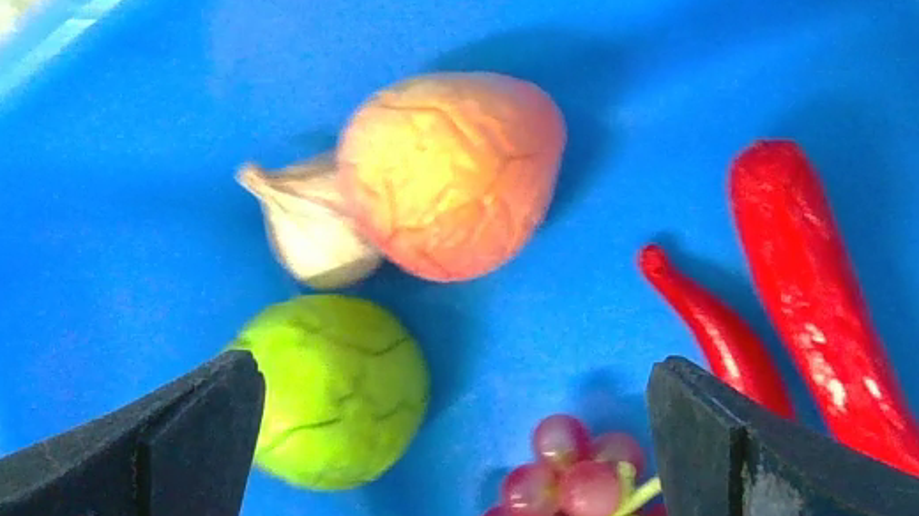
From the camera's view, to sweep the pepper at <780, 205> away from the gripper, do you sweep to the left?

No

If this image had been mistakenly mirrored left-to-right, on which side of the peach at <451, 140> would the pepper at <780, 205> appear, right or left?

Left

